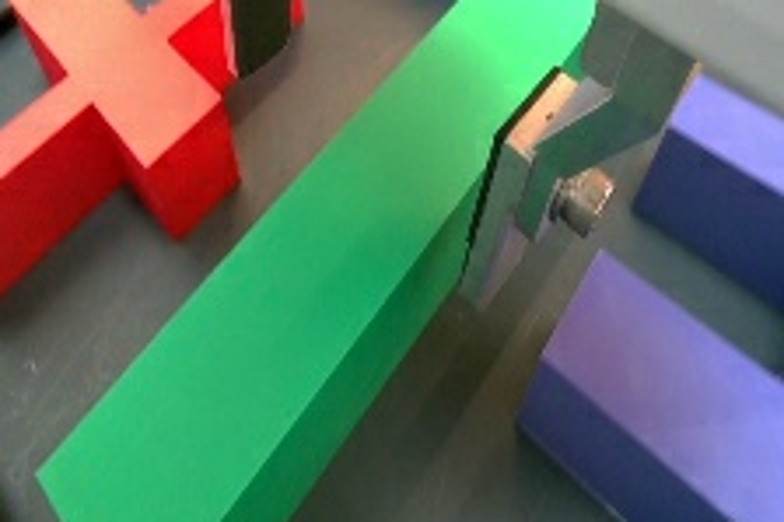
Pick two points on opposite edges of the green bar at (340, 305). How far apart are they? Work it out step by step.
Physical size ≈ 5.1 cm
Edges: (247, 240), (404, 351)
Size in pixels = √((404 − 247)² + (351 − 240)²) = 192 px
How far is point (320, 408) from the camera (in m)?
0.13
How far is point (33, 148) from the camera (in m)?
0.17
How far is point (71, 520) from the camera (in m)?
0.12
